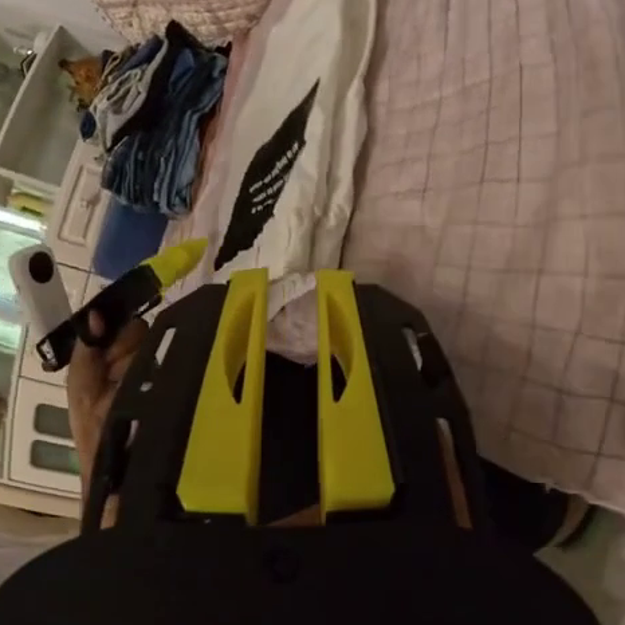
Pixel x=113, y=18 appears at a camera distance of 1073 mm.
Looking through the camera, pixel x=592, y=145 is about 137 mm away.
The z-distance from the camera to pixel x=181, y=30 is 965 mm.
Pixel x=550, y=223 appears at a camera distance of 156 mm.
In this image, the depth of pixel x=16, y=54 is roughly 1651 mm.
